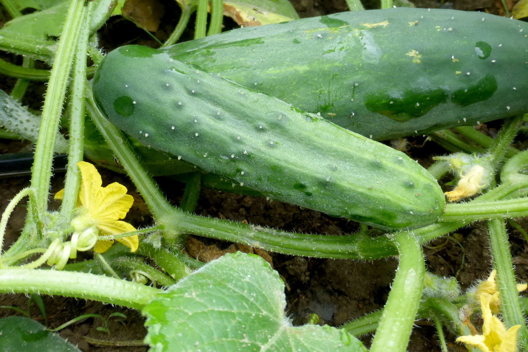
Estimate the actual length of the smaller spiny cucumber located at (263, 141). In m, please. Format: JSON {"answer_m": 0.158}
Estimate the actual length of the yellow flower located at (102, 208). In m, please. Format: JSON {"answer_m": 0.044}
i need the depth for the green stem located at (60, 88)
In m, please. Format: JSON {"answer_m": 0.272}
